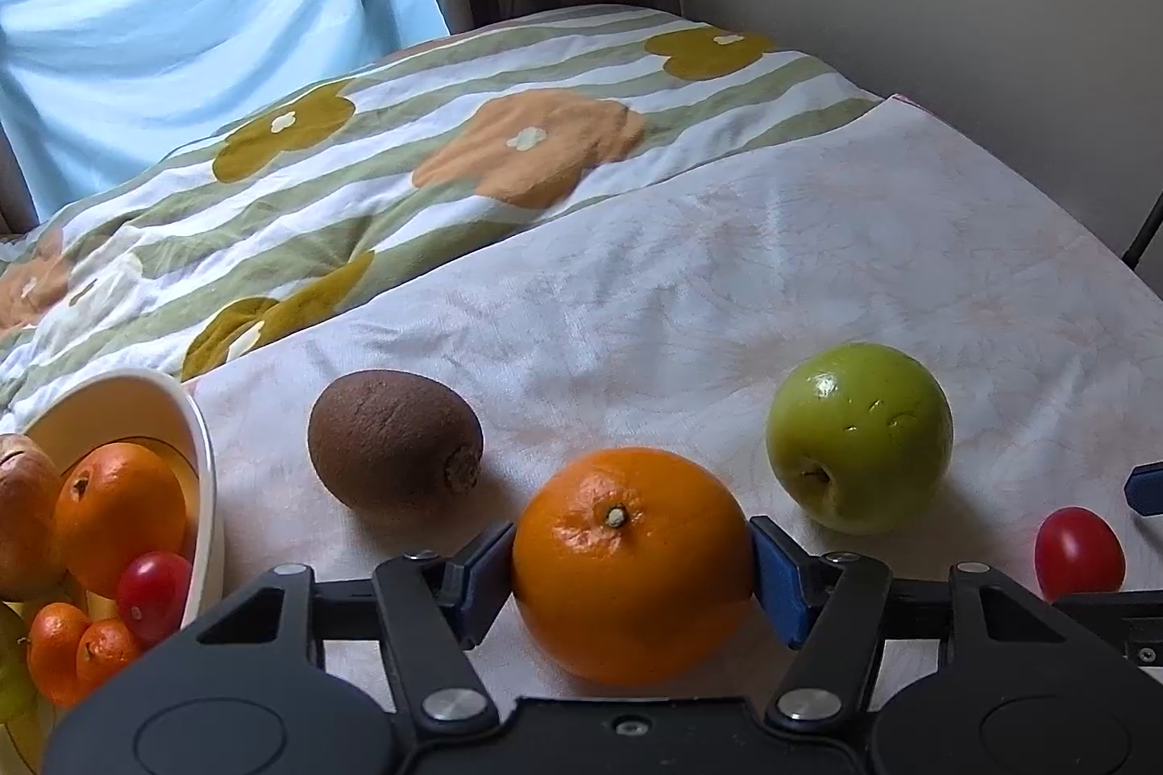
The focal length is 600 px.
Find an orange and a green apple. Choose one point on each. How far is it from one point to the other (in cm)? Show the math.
Orange: pixel (633, 561), depth: about 11.8 cm
Green apple: pixel (859, 437), depth: about 14.4 cm
Offset in the image plane: about 6.2 cm
Depth offset = 14.4 - 11.8 = 2.6 cm
Total distance = sqrt(offset in the image plane^2 + depth offset^2) = sqrt(6.2^2 + 2.6^2) = 6.7 cm
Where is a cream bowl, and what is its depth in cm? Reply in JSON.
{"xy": [198, 449], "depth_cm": 16.2}
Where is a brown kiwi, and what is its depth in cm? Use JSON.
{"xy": [396, 438], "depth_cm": 16.7}
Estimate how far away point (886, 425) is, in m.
0.14
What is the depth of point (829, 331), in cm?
22.2
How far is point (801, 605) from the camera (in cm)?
10.0
